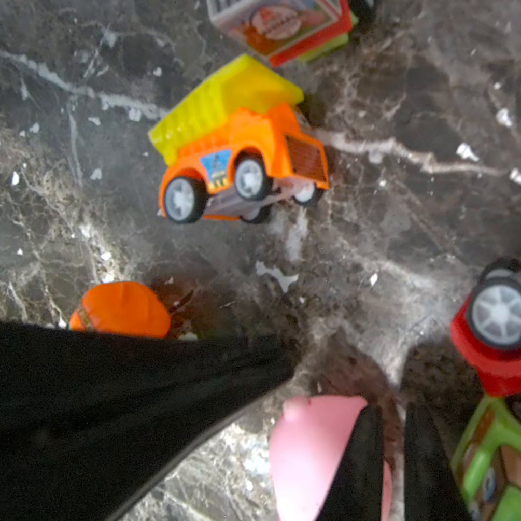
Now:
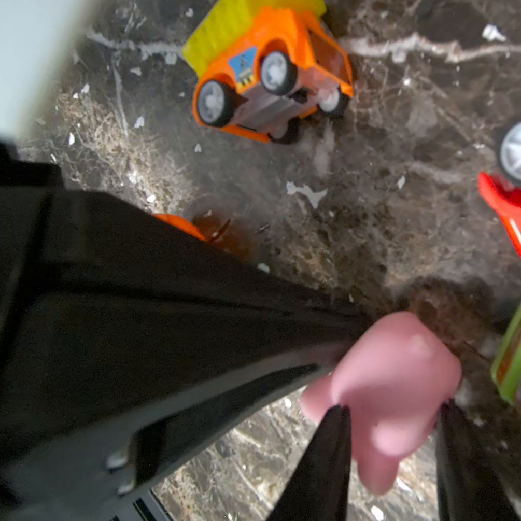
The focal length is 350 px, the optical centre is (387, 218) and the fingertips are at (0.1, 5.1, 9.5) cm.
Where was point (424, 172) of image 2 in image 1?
[396, 273]
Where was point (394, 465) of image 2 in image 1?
out of view
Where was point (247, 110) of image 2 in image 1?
[218, 203]
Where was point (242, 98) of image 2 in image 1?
[213, 196]
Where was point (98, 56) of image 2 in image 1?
[51, 97]
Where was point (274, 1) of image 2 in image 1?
[251, 95]
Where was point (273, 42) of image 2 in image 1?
[249, 149]
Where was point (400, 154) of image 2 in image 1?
[374, 252]
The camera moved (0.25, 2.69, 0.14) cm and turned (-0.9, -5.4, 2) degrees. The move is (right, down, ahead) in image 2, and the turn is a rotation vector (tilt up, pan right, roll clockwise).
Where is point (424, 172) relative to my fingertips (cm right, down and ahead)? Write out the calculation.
Same point in image 1: (396, 273)
Lens distortion: small
Without the rotation = (396, 273) rotated by (0.9, 5.4, -2) degrees = (431, 267)
Disparity in y = 267 − 172 = 95 px
Pixels from centre = 267 − 218 = 49 px
Depth = (focal length × move down − pixels from centre × move ahead) / disparity = (350 × 2.69 − 49 × 0.14) / 95 = (941.5 − 6.86) / 95 = 934.64 / 95 = 9.8 cm
Right of the camera = (x − centre x) × depth / focal length = (424 − 387) × 9.8 / 350 = 1.0 cm
Down from the camera = (y − centre y) × depth / focal length = (172 − 218) × 9.8 / 350 = -1.3 cm
Offset = (right, down, depth) − fingertips = (1.0, -1.3, 9.8) − (0.1, 5.1, 9.5) = (0.9, -6.4, 0.3) cm
If I closed now, would that point be between the fingertips? no
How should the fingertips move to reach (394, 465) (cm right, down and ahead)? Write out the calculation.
Same point in image 1: out of view, so can't triangulate
Depth ≈ 9.2 cm
Right of the camera ≈ 0.2 cm
Down from the camera ≈ 6.0 cm
Offset = (right, down, depth) − fingertips = (0.2, 6.0, 9.2) − (0.1, 5.1, 9.5) = (0.1, 0.9, -0.3) cm
If I closed now, would that point be between the fingertips? yes
